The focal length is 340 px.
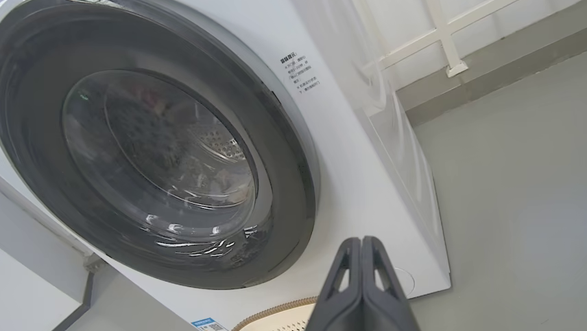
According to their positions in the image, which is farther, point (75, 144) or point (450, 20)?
point (450, 20)

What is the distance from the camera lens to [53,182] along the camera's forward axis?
56.4cm

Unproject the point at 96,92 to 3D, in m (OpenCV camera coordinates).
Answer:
(-0.270, -0.100, 0.518)

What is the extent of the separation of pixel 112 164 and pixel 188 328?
1.989 ft

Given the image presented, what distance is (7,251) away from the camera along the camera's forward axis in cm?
156.9

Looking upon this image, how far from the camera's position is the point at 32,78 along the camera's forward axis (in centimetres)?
45.6

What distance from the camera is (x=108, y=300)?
1516 mm

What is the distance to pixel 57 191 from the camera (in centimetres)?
57.1

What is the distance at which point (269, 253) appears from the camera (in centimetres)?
51.6

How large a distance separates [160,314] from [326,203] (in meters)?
0.916

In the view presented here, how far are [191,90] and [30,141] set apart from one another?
28.5cm

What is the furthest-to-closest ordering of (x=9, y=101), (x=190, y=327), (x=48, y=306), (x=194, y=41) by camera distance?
(x=48, y=306) > (x=190, y=327) > (x=9, y=101) > (x=194, y=41)

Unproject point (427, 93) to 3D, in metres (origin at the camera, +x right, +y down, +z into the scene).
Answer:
(0.457, -0.248, 1.119)

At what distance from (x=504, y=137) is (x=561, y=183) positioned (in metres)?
0.252

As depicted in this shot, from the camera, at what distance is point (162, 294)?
0.715 m

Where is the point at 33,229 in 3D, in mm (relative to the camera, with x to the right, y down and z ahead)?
(-1220, 308, 1747)

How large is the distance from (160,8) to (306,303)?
47.7cm

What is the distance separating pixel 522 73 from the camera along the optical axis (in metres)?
0.999

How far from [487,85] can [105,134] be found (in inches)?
41.76

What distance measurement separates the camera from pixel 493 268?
21.11 inches

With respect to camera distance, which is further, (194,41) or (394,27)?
(394,27)

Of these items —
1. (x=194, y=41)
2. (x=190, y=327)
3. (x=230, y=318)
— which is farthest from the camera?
(x=190, y=327)

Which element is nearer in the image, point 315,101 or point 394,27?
point 315,101
